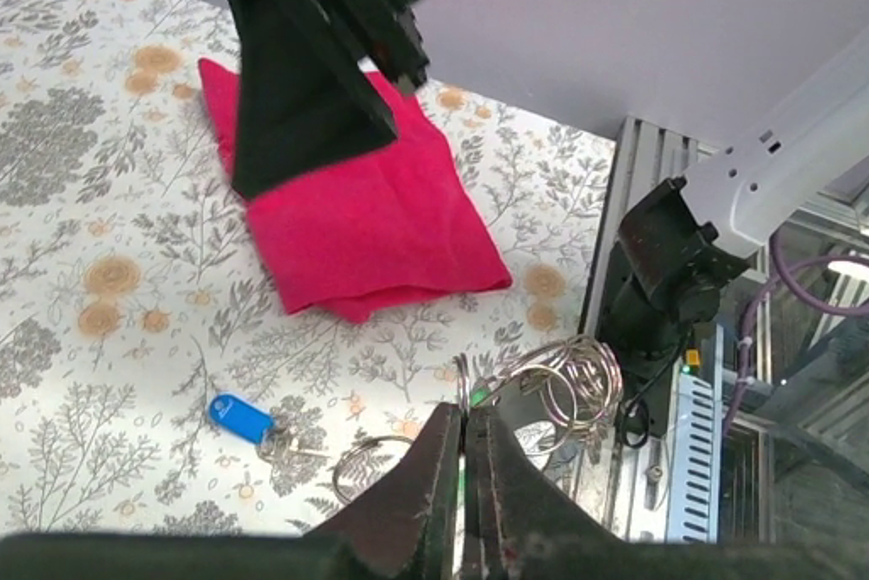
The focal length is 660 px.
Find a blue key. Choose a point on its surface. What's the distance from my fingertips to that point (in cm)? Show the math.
Where the fingertips would meet: at (460, 419), depth ≈ 14.9 cm
Blue key: at (229, 411), depth ≈ 46.1 cm
Forward = object depth - fingertip depth = 46.1 - 14.9 = 31.2 cm
Right of the fingertips ≈ -17.0 cm
Down from the fingertips ≈ 3.4 cm
Total distance = √(forward² + right² + down²) = √(31.2² + (-17.0)² + 3.4²) = 35.7 cm
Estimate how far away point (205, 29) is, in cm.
70.4
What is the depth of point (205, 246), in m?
0.544
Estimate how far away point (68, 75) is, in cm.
62.4
